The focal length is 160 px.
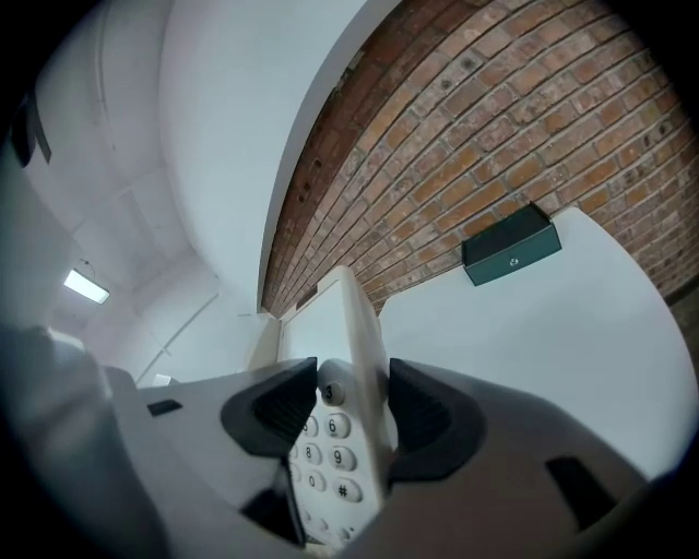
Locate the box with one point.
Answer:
[511, 246]

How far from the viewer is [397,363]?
0.09 meters

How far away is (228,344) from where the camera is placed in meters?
2.10

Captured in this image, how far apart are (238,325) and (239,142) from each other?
2.60m

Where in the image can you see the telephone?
(347, 437)

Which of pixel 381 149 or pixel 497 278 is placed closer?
pixel 497 278

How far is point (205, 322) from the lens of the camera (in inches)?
80.90

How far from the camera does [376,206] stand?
56.2 centimetres

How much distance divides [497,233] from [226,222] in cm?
140.3

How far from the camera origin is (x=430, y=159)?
38.0 cm

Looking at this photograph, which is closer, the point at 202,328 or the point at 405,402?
the point at 405,402

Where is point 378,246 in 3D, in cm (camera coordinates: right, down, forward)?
(11.0, -13.5, 66.9)

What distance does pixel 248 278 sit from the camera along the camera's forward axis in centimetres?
145.0

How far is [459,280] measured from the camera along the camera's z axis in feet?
1.60

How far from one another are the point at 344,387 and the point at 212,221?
5.224 feet

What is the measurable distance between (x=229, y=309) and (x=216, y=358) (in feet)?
2.62

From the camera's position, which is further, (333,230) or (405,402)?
(333,230)

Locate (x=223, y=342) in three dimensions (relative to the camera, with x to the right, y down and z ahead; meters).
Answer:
(-1.969, 0.973, 2.072)

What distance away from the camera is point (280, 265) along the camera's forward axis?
1.23m
